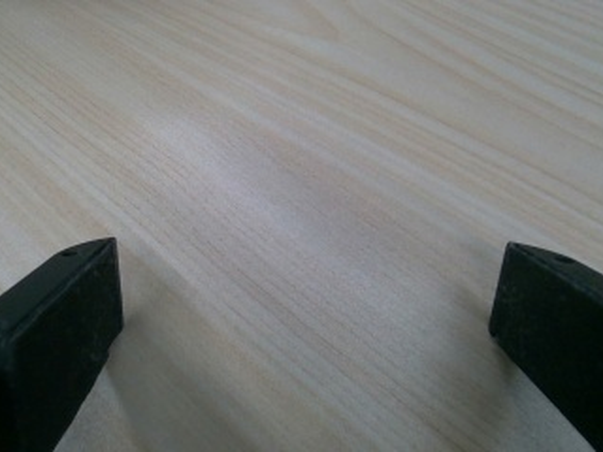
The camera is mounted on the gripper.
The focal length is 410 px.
### Estimate, in the real 3D scene, the distance from pixel (x=586, y=413) to pixel (x=387, y=170). Report lengths in inches.
2.9 inches

### What distance is pixel (x=242, y=302) from the camera at? Report lengths in inches.
4.0 inches

### So how far away from us is pixel (x=586, y=413) in this picture? Report lengths in inches.
2.7 inches

### Could you check which is nearer to the camera, pixel (x=44, y=351) or pixel (x=351, y=112)?
Pixel (x=44, y=351)

### I'd like the distance from the camera to pixel (x=123, y=226). Report lengths in inches.
4.3 inches

### Is the separation between pixel (x=387, y=170) and the camera under 4 inches? Return a boolean.
False

### I'd like to know the distance between pixel (x=44, y=351) and pixel (x=123, y=226). Report lengths in inches.
2.2 inches

